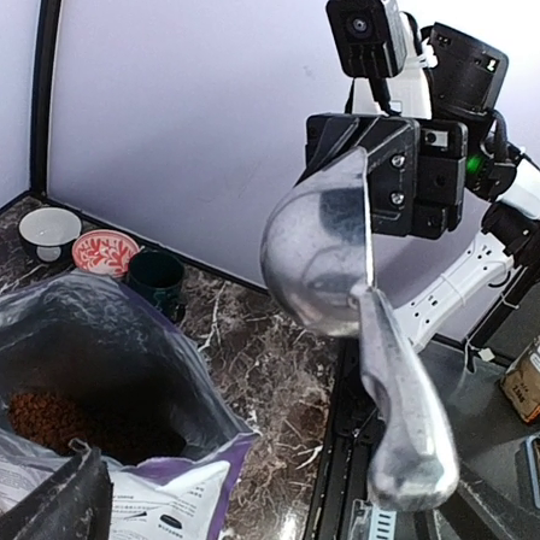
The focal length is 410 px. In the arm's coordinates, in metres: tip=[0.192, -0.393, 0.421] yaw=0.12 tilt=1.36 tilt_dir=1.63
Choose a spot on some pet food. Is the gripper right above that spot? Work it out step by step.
Pet food: pixel (56, 420)
Spot straight below the gripper: below the picture
Offset right in the picture: about -0.126 m
Offset up in the picture: about 0.147 m
Picture right, in the arm's axes = (cos(yaw), sin(yaw)) = (cos(0.12), sin(0.12)) = (0.993, 0.120)
Picture up, in the arm's axes = (-sin(yaw), cos(yaw)) = (-0.120, 0.993)
Move = offset right * picture right + offset up * picture up = -0.126 * (0.993, 0.120) + 0.147 * (-0.120, 0.993) = (-0.143, 0.131) m
Goal = tip + move = (0.192, -0.393) + (-0.143, 0.131) = (0.049, -0.262) m
Distance to move = sqrt((-0.143)^2 + 0.131^2) = 0.194 m
Lined up (within 0.02 m)? 0.194 >= 0.02, so no
